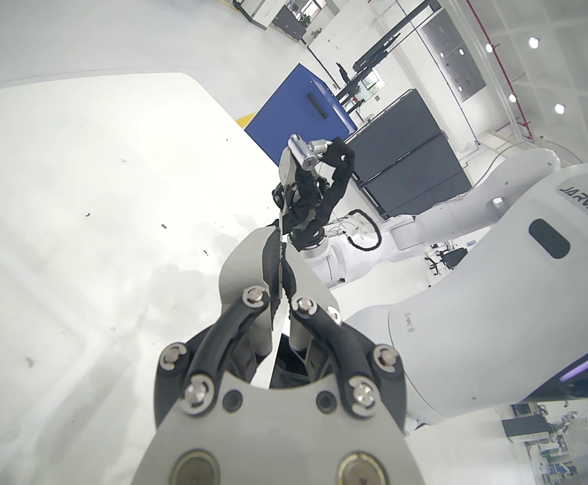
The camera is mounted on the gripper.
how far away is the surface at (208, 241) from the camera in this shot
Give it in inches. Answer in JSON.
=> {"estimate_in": 15.9}
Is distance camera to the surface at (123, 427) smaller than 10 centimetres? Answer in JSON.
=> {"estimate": false}
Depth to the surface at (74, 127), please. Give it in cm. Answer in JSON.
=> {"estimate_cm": 31.1}
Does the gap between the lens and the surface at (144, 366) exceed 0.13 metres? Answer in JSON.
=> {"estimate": true}
